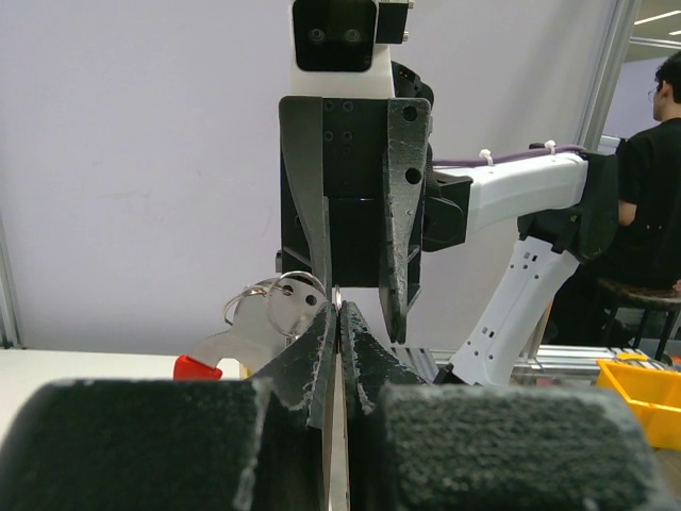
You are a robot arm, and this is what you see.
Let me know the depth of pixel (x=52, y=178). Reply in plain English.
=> About 27.1 in from the camera.
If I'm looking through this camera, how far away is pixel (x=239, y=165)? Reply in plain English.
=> The camera is 27.2 in from pixel (x=239, y=165).
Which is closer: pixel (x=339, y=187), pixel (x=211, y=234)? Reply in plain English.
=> It's pixel (x=339, y=187).
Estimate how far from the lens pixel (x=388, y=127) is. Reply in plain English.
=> Around 8.0 in.
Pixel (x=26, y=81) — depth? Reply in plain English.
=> Maybe 25.0 in.
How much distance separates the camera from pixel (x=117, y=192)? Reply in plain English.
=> Close to 27.5 in.
